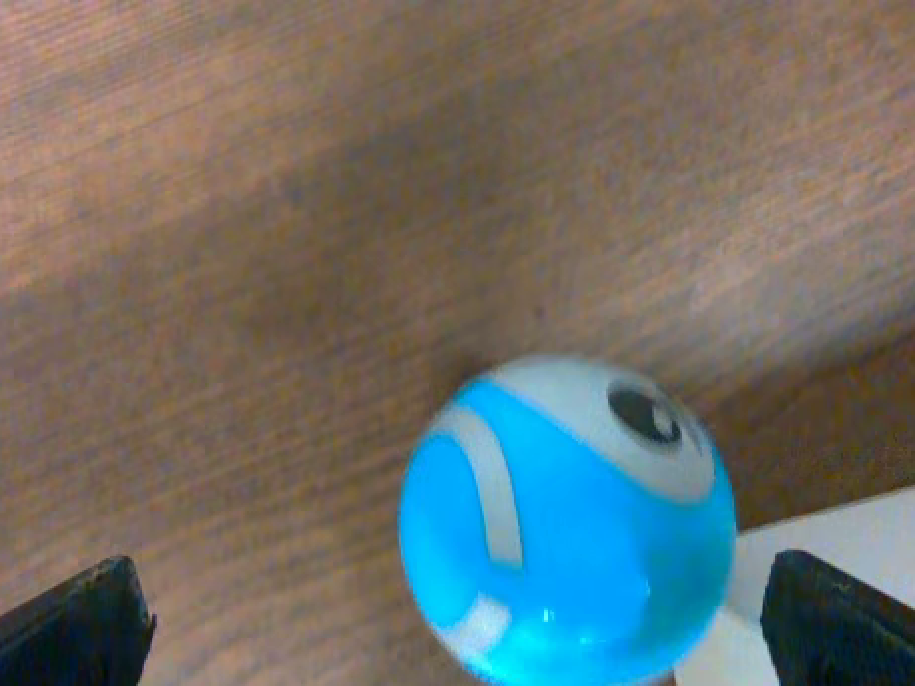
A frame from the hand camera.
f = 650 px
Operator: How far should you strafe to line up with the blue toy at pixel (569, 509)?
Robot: Around 1.6 centimetres to the right.
